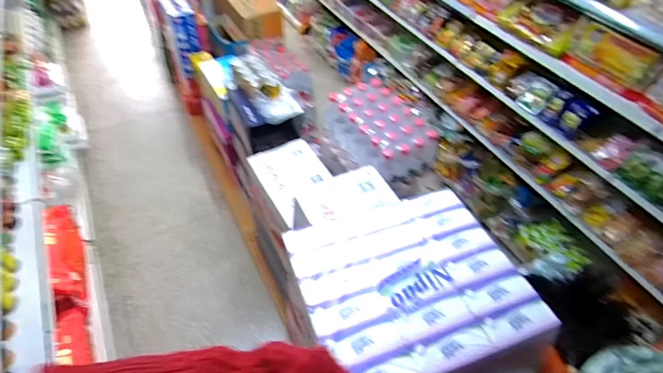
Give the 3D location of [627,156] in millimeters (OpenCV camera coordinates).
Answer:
(1301, -134, 1640)

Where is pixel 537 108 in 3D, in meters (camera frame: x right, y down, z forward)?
(1.048, -0.396, 1.875)

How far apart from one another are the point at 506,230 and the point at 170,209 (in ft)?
6.38

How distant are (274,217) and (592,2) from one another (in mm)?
1683

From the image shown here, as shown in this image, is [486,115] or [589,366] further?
[486,115]

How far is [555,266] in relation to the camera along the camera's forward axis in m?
0.96

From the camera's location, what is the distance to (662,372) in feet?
2.51

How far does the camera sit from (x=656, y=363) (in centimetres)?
78.7

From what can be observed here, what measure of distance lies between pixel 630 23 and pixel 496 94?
63.5cm

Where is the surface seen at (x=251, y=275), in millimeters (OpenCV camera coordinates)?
(-413, 451, 1859)

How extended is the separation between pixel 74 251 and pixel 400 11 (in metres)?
2.34

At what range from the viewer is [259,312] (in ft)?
5.94

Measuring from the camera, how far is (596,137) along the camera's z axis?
1710mm

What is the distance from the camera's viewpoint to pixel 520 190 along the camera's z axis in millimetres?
2067

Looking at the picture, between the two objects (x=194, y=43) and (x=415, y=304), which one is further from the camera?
(x=194, y=43)

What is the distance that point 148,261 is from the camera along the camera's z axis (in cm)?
187.8

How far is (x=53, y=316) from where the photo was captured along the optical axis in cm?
119.7

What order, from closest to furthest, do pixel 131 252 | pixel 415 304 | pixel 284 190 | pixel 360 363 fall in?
pixel 360 363
pixel 415 304
pixel 284 190
pixel 131 252

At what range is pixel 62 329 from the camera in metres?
1.32

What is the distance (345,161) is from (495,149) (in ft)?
3.96

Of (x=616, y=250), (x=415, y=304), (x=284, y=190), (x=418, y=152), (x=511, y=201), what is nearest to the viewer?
(x=415, y=304)

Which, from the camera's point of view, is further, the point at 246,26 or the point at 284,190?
the point at 246,26

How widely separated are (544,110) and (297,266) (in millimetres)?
1682
